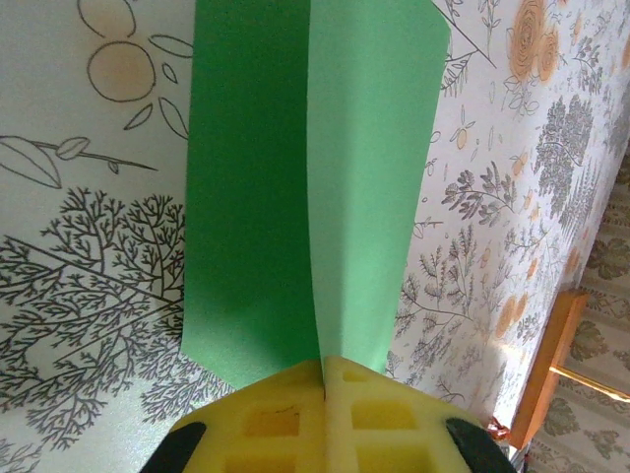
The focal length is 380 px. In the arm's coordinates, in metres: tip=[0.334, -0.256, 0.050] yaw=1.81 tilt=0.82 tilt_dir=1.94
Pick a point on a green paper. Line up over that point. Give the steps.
Green paper: at (377, 53)
Going straight down, the gripper lands at: (275, 345)
Offset right in the image: about 0.053 m
Offset up in the image: about 0.077 m
Image right, in the arm's axes = (cos(yaw), sin(yaw)) = (cos(1.81), sin(1.81)) = (-0.237, 0.972)
Image up, in the arm's axes = (-sin(yaw), cos(yaw)) = (-0.972, -0.237)
Move = offset right * image right + offset up * image up = 0.053 * (-0.237, 0.972) + 0.077 * (-0.972, -0.237) = (-0.087, 0.033) m
Goal = tip + move = (0.334, -0.256) + (-0.087, 0.033) = (0.247, -0.223) m
Distance to move = sqrt((-0.087)^2 + 0.033^2) = 0.093 m
Lined up already (within 0.02 m)? 0.093 >= 0.02, so no
